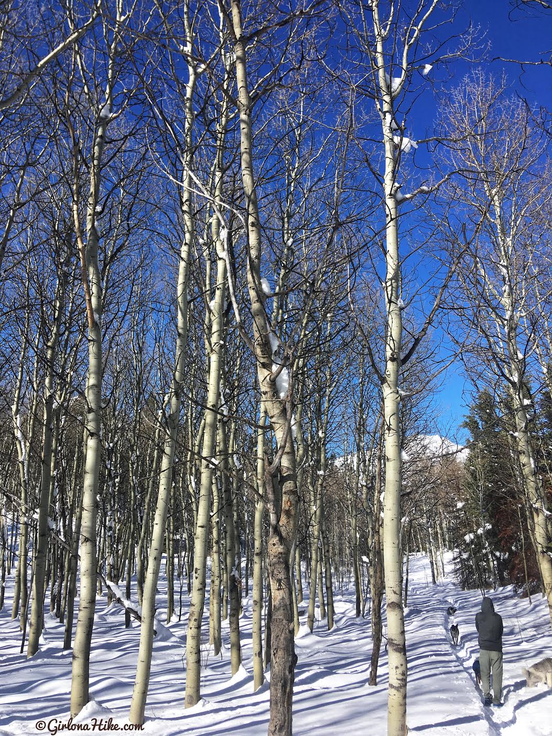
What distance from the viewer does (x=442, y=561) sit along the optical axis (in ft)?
114

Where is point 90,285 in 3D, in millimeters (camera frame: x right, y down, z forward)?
(-2157, -960, 5805)

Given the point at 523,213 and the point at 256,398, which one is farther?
the point at 256,398

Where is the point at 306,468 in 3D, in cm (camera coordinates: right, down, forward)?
(75, 243, 1207)

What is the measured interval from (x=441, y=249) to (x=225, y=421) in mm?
3421

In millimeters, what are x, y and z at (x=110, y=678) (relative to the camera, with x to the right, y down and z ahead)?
(-2296, 4298, 6922)

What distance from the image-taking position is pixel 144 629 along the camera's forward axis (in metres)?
5.06

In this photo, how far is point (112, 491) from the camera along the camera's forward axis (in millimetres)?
11758

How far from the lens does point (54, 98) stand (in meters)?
4.62

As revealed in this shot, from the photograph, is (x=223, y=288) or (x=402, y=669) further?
(x=223, y=288)

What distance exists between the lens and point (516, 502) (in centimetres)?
1677

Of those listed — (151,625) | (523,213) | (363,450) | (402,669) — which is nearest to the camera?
(402,669)

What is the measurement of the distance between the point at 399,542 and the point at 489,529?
2407 centimetres

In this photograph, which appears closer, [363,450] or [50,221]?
[50,221]

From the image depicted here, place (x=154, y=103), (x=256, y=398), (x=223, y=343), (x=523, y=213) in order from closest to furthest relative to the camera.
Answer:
(x=154, y=103) → (x=223, y=343) → (x=523, y=213) → (x=256, y=398)

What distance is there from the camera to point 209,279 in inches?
292

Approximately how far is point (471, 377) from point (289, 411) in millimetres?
7871

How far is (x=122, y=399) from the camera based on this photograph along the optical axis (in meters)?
15.0

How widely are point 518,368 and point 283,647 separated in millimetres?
6769

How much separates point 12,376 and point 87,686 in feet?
31.5

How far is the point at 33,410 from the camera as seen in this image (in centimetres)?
987

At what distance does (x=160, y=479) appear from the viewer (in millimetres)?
5723

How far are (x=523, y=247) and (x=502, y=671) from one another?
7136 millimetres
